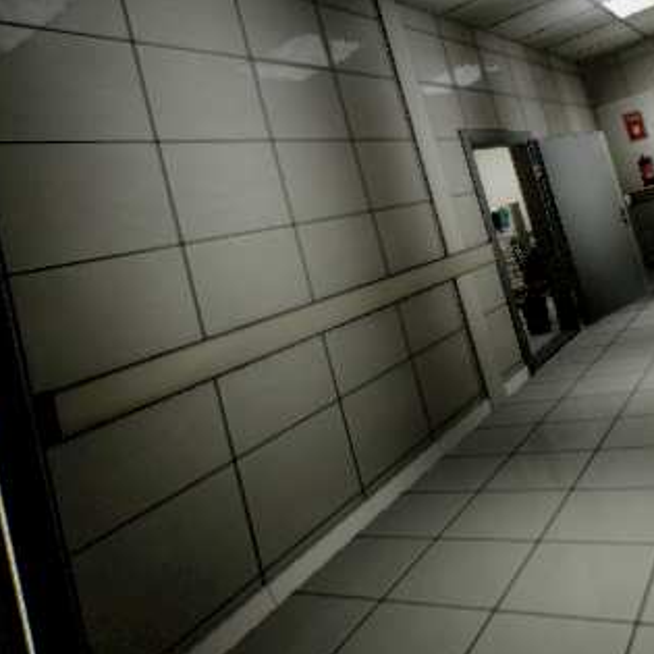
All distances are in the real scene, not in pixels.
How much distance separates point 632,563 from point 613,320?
4855mm

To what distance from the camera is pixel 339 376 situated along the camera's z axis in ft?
12.4

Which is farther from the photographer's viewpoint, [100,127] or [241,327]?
[241,327]

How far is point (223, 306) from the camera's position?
3163 mm

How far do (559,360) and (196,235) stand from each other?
4.04 metres

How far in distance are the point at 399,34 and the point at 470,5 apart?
111cm

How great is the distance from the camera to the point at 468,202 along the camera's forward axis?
546 cm

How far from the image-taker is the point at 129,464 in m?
2.70

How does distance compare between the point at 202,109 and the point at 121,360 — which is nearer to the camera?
the point at 121,360

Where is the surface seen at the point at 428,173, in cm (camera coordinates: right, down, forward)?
(78, -119, 493)

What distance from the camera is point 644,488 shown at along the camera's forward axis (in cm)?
320

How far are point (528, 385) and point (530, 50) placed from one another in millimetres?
4499

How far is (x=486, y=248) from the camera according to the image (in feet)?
17.9

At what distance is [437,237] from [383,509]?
6.62ft

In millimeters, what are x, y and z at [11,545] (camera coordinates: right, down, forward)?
(-995, 657, 2311)

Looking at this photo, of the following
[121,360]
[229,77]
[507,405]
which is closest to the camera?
[121,360]

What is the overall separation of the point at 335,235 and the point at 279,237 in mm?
505

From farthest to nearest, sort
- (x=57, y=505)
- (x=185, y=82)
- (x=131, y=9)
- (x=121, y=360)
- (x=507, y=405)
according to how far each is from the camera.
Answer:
1. (x=507, y=405)
2. (x=185, y=82)
3. (x=131, y=9)
4. (x=121, y=360)
5. (x=57, y=505)

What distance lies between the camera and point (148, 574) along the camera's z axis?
2.72 metres

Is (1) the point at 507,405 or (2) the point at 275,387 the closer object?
(2) the point at 275,387

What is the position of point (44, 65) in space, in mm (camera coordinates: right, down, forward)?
(-1142, -1063, 2561)

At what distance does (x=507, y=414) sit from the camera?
4906mm

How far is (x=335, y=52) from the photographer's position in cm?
424
